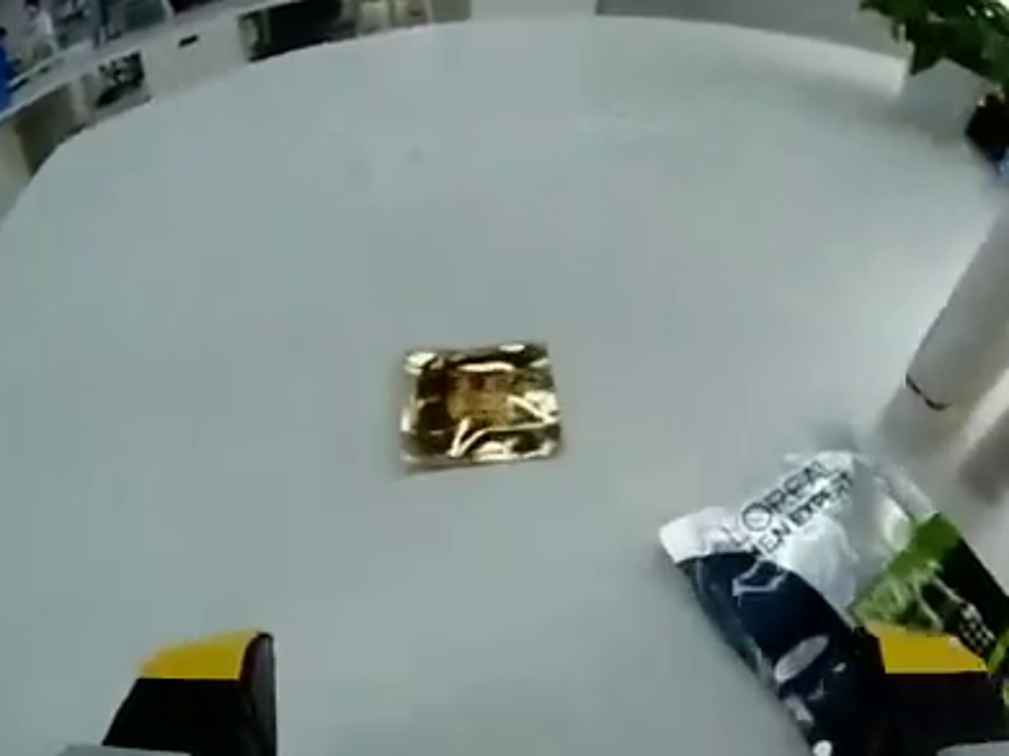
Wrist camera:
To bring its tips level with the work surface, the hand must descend 4.9 centimetres.
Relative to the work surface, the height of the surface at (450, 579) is 0.0 centimetres.
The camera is 17.6 centimetres above the work surface.
